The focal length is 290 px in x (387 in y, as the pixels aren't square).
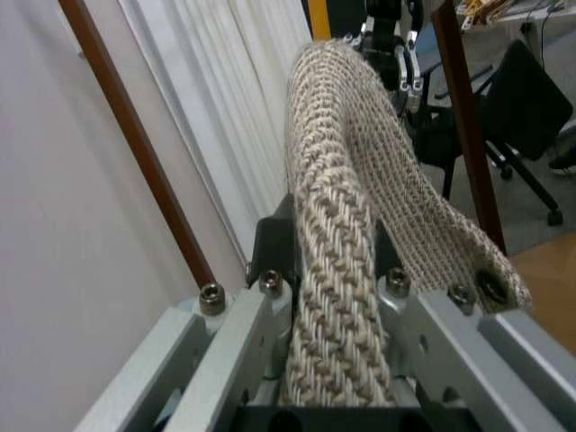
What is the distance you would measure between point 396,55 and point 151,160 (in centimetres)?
59.0

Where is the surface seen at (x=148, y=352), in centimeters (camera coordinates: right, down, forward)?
(-3.4, 2.5, 7.2)

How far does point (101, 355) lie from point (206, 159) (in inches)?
25.24

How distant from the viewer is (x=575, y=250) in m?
1.212

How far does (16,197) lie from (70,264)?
0.442 feet

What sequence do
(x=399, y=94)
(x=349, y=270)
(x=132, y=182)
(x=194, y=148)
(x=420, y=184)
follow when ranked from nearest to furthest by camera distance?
(x=349, y=270) < (x=420, y=184) < (x=399, y=94) < (x=132, y=182) < (x=194, y=148)

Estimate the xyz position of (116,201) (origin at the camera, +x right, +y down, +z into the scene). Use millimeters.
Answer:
(-456, -29, 792)

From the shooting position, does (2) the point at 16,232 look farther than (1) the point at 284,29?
No

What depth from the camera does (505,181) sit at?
68.51 inches

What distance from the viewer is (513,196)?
162.0cm

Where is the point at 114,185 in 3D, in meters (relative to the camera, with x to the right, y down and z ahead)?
(-0.468, -0.061, 0.804)

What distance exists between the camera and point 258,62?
3.799 ft

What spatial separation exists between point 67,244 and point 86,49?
0.324 metres

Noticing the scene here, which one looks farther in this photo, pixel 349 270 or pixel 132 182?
pixel 132 182

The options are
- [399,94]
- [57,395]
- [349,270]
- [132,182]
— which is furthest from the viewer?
[132,182]

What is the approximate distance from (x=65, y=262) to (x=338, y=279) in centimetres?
71.7

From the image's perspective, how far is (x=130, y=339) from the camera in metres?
0.701

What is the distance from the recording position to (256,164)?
1.166 metres

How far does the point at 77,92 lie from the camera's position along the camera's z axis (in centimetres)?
78.0

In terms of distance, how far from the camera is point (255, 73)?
1.160 meters

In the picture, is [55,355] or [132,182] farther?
[132,182]

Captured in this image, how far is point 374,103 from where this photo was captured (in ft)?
0.504

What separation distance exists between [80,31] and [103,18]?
396mm
